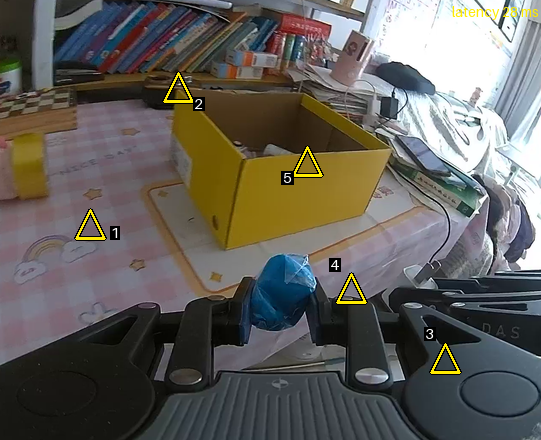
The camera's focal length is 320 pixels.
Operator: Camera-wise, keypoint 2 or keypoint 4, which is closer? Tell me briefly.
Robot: Closer: keypoint 4
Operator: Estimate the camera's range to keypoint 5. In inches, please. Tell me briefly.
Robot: Around 13.2 inches.
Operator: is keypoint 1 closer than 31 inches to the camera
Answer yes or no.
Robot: yes
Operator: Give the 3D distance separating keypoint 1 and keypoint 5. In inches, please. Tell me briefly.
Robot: It's about 10.4 inches.
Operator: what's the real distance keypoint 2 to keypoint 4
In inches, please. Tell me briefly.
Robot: Straight line: 20.8 inches.
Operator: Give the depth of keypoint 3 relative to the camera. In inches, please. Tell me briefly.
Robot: It's 2.4 inches away.
